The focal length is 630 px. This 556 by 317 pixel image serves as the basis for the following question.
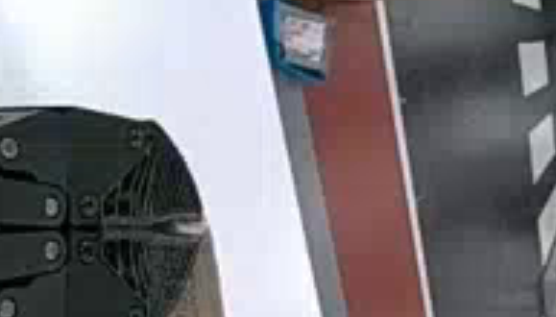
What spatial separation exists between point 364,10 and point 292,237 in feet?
8.06

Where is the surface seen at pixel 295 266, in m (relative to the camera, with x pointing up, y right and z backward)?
(-0.104, 0.018, -0.602)

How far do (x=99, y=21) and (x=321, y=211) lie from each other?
1.97m

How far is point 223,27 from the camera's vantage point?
0.55 metres

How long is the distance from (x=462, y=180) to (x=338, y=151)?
177.3cm

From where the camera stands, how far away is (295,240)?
1.988 ft

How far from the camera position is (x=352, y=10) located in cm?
280.7

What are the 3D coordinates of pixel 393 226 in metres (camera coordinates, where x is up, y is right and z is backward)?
(-0.325, 0.558, -2.969)

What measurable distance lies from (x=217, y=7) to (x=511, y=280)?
4975mm

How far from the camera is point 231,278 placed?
529 millimetres

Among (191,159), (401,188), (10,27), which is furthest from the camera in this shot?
(401,188)

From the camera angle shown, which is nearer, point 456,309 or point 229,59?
point 229,59

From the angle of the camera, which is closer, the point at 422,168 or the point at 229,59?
the point at 229,59

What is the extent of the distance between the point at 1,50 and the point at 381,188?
2.58 m

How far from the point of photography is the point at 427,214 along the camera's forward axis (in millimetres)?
3394

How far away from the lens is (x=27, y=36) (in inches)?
15.92

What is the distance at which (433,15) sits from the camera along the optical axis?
3.82 metres

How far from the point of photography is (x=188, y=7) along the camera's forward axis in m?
0.52

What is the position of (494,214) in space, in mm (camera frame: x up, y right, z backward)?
(-427, 1681, -4660)

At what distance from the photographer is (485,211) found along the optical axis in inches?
174.88

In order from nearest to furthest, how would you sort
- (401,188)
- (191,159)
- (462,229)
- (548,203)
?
(191,159) < (401,188) < (462,229) < (548,203)

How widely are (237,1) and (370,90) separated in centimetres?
236.9

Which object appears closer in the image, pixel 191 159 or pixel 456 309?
pixel 191 159
